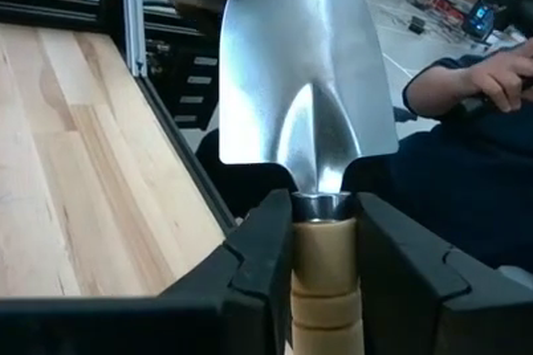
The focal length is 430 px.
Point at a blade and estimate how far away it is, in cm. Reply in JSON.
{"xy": [305, 109], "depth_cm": 11.7}
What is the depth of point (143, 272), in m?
0.361
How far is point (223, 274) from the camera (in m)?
0.065
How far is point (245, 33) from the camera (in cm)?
12.3
